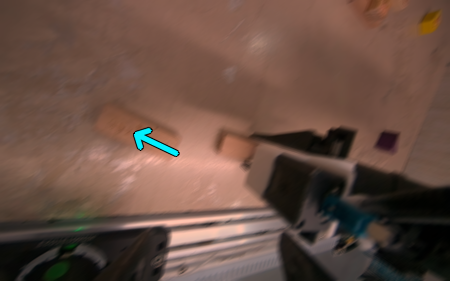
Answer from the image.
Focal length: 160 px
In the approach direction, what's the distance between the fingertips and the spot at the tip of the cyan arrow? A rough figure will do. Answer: ~8 centimetres
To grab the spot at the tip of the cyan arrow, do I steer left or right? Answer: left
